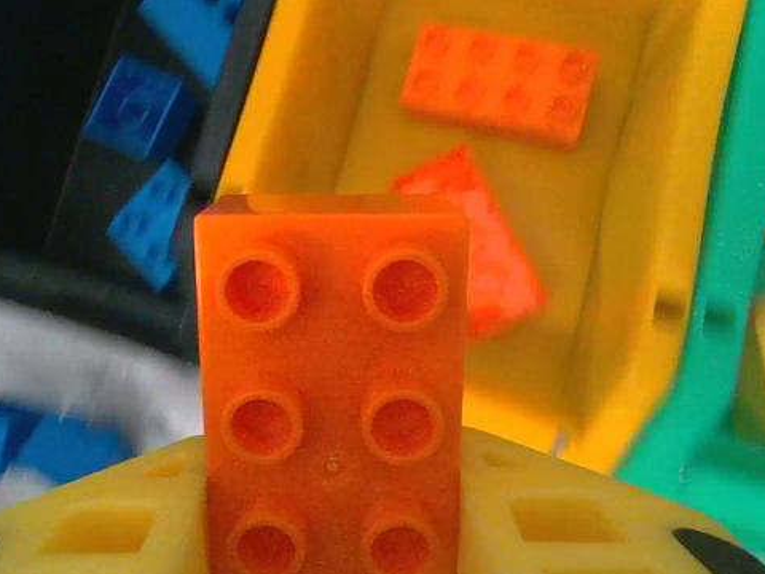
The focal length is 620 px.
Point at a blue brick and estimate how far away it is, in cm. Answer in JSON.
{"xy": [142, 112], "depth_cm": 25.4}
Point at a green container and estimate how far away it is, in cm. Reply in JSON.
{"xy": [689, 459], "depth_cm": 16.5}
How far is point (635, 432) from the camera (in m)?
0.156
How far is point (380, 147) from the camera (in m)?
0.243
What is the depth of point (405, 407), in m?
0.071
